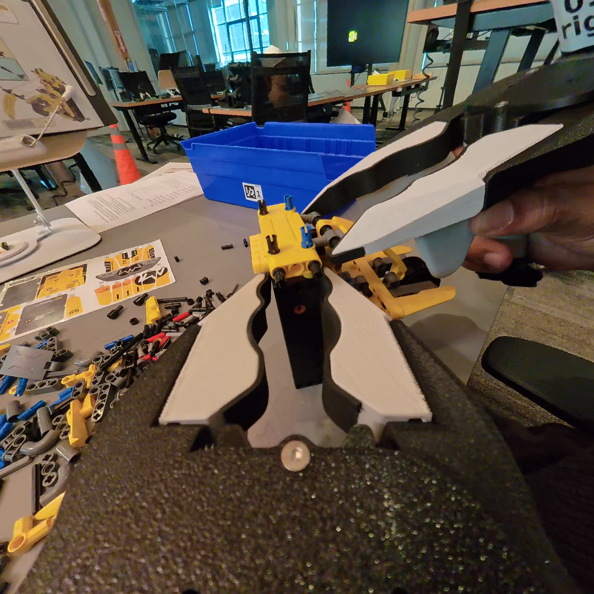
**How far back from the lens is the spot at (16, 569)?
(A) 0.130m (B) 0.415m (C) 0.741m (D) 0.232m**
A

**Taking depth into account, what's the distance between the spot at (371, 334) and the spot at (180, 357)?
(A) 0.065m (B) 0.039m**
A

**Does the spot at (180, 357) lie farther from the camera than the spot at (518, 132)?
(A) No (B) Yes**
A

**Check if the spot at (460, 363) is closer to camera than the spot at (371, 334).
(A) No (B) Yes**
A

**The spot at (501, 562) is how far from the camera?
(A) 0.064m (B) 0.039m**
B

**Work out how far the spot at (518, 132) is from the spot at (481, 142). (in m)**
0.013m

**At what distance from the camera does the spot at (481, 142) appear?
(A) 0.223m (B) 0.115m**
B

